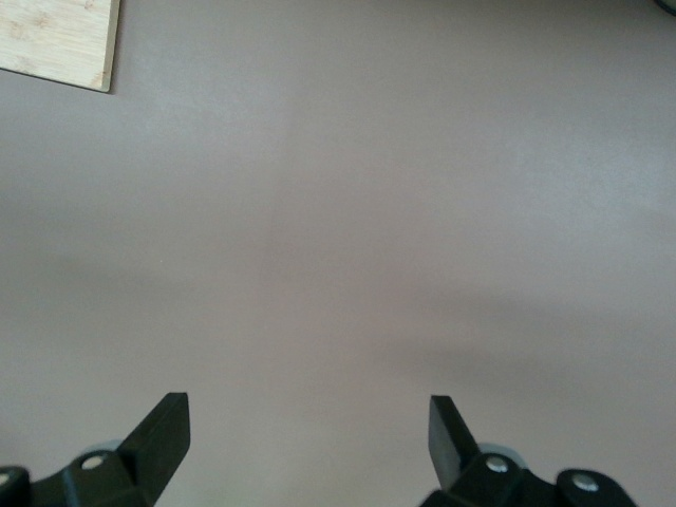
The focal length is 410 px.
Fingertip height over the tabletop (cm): 39
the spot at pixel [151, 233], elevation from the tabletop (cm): 0
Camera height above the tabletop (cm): 54
